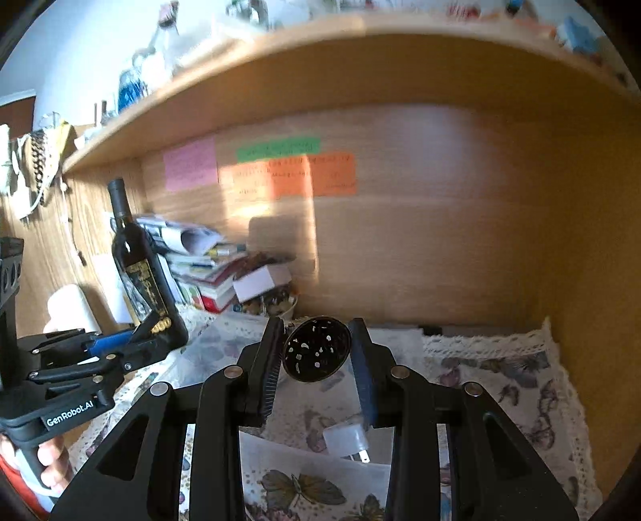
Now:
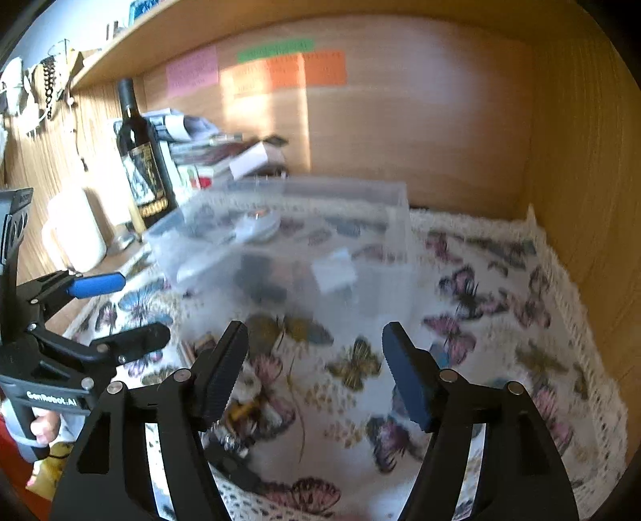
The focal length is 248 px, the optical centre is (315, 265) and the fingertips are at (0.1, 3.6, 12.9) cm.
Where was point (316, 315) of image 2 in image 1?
[329, 476]
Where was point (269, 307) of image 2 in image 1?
[283, 465]
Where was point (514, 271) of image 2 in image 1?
[525, 390]
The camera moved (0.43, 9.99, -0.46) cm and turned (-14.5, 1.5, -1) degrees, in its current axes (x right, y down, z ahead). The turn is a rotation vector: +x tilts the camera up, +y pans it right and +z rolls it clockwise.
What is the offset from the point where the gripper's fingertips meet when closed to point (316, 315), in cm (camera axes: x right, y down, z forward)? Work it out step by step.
In image 1: (329, 476)
Lens distortion: too large to triangulate
Depth by eye ≈ 21.3 cm
Right of the camera = (x - centre x) · depth / focal length = (316 - 315) · 21.3 / 248 = 0.1 cm
Down from the camera = (y - centre y) · depth / focal length = (315 - 265) · 21.3 / 248 = 4.3 cm
From the fingertips = (right, down, depth) - fingertips = (0.1, 4.3, 21.3) - (0.1, 3.6, 12.9) = (0.0, 0.7, 8.4) cm
Between the fingers? no
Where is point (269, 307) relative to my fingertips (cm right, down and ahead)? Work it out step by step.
In image 1: (283, 465)
Lens distortion: too large to triangulate
Depth by eye ≈ 22.2 cm
Right of the camera = (x - centre x) · depth / focal length = (269 - 315) · 22.2 / 248 = -4.1 cm
Down from the camera = (y - centre y) · depth / focal length = (307 - 265) · 22.2 / 248 = 3.8 cm
From the fingertips = (right, down, depth) - fingertips = (-4.1, 3.8, 22.2) - (0.1, 3.6, 12.9) = (-4.2, 0.2, 9.3) cm
Between the fingers? no
